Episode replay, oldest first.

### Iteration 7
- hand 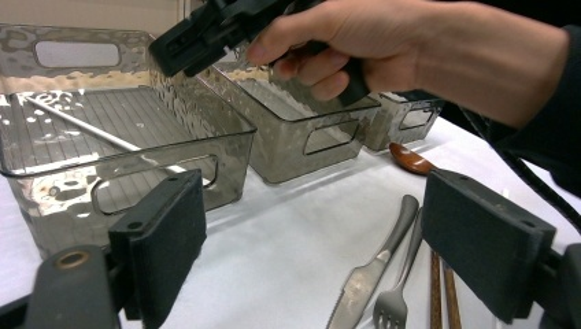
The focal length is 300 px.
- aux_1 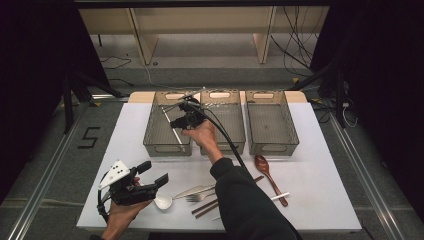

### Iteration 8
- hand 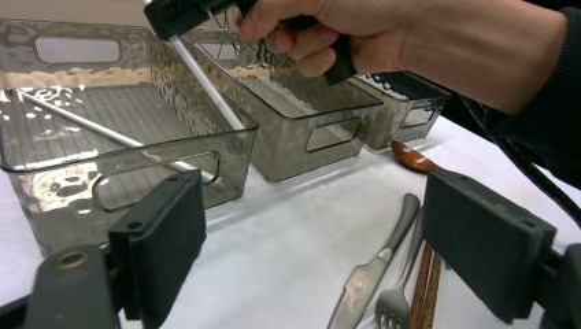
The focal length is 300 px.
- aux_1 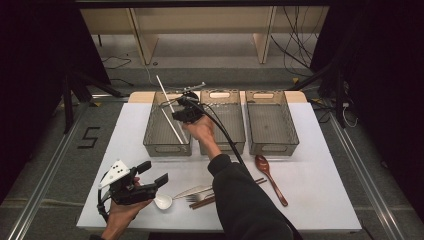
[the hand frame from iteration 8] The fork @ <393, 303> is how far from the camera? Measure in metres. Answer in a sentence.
It's about 0.220 m away.
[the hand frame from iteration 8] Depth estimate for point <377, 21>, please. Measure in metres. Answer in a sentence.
The depth is 0.178 m.
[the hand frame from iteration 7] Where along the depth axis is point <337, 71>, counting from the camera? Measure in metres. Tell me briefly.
Maybe 0.209 m.
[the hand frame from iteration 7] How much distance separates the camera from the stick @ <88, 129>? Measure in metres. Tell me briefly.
0.304 m, roughly.
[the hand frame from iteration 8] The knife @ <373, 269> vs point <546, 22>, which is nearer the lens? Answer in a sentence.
Point <546, 22> is nearer.
